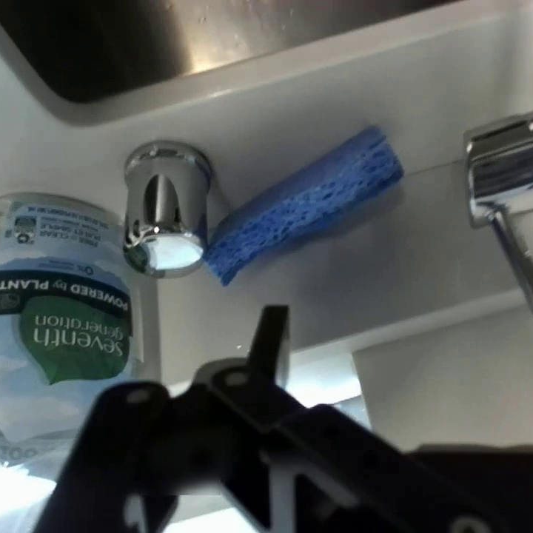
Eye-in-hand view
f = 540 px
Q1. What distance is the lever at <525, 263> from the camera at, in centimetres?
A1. Around 24.4 cm

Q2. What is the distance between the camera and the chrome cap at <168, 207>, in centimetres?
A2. Around 27.4 cm

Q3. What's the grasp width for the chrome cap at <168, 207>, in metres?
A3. Around 0.040 m

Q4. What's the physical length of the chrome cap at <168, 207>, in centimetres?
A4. Around 7.3 cm

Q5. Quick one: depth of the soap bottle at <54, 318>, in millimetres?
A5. Around 259 mm

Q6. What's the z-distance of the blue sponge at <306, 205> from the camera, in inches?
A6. Around 10.5 in

